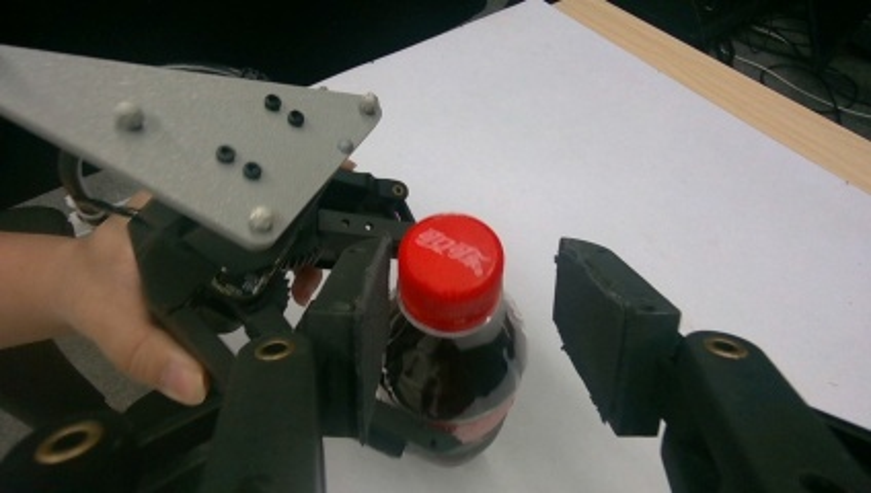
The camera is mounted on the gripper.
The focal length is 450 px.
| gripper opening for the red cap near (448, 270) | 3 centimetres |
